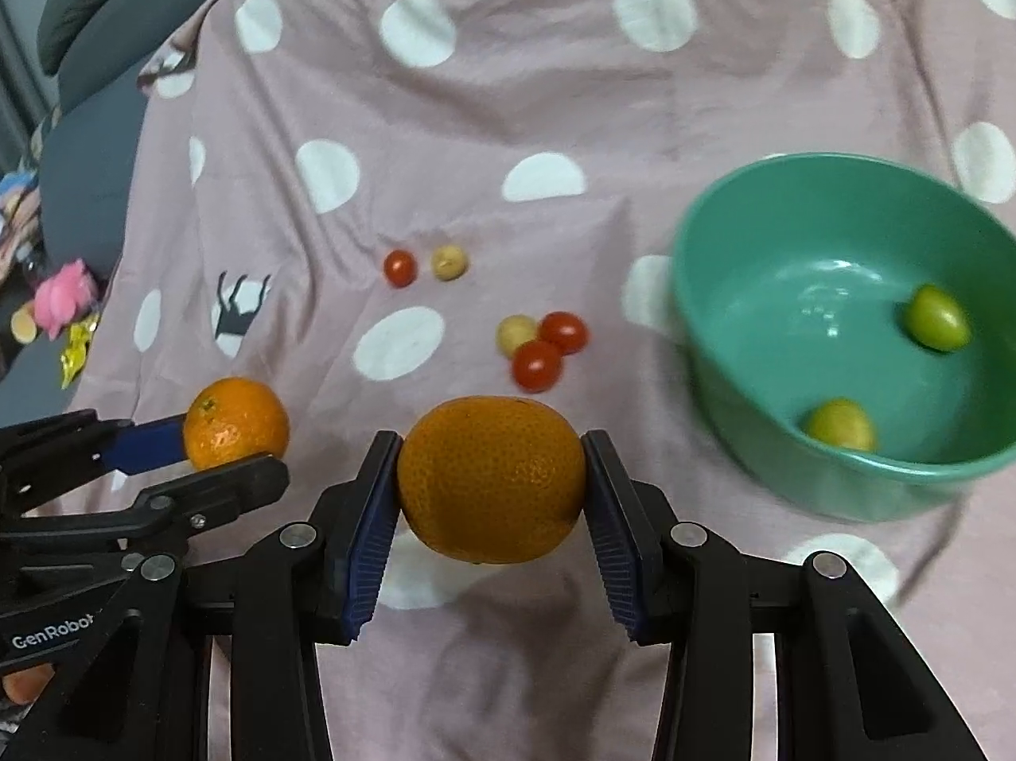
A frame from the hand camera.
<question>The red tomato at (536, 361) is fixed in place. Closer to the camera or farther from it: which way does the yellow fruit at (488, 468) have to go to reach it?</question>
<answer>farther</answer>
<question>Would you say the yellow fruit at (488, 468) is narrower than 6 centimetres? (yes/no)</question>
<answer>yes</answer>
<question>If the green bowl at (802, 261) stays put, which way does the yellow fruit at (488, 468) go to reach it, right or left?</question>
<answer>right</answer>
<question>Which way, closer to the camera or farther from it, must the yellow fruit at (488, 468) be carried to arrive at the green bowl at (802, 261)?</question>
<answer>farther</answer>
